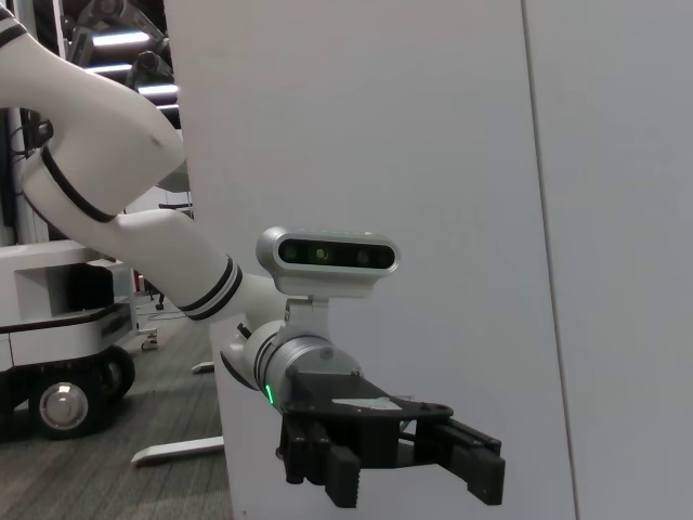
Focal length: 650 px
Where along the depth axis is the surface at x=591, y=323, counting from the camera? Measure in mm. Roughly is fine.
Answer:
871
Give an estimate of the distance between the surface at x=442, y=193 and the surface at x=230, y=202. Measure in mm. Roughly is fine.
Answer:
267
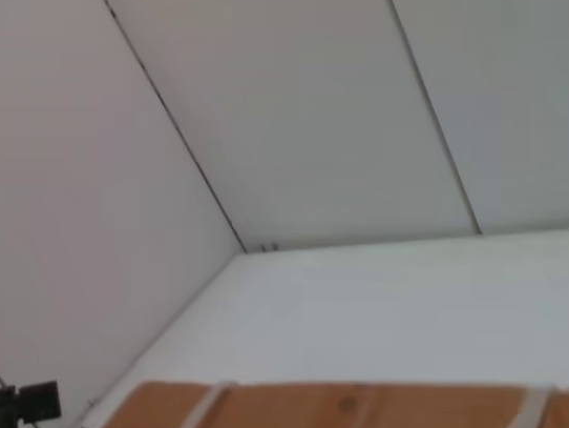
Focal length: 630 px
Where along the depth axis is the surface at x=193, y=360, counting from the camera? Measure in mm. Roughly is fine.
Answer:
874
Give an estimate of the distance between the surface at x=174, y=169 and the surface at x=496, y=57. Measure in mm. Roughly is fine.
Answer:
577
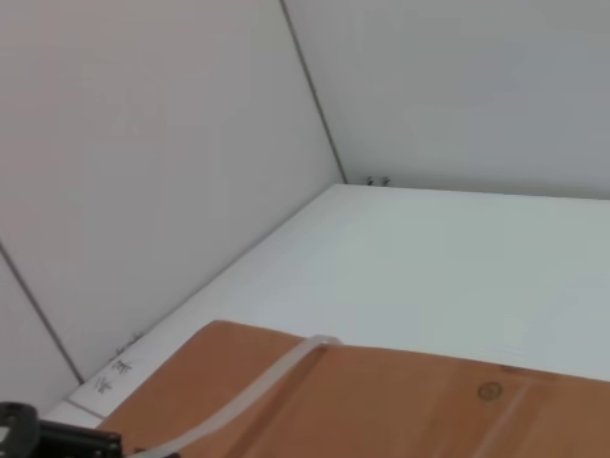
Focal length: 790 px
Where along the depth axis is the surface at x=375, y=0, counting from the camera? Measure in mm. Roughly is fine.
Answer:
908
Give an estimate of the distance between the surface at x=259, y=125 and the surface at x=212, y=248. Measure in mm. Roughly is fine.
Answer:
168
